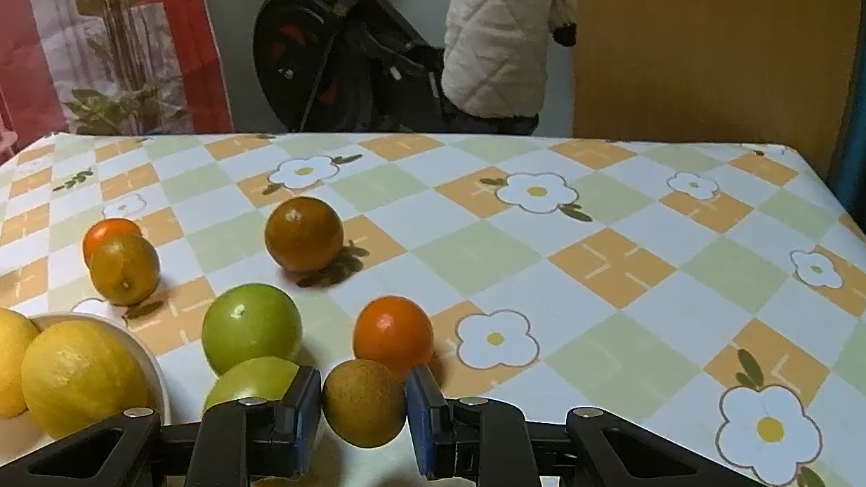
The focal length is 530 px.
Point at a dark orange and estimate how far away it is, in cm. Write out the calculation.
Position in the image: (304, 233)
Edge pixels: (279, 205), (330, 266)
Span in the image = √((330 − 279)² + (266 − 205)²) = 80 px
Actual span ≈ 4.4 cm
Depth = focal length × actual span ÷ span in the image = 530 × 4.4 ÷ 80 = 29.1 cm
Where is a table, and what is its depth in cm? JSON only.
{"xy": [634, 214], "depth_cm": 31.1}
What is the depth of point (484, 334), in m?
0.247
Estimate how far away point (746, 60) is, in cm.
38.0
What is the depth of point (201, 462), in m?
0.074
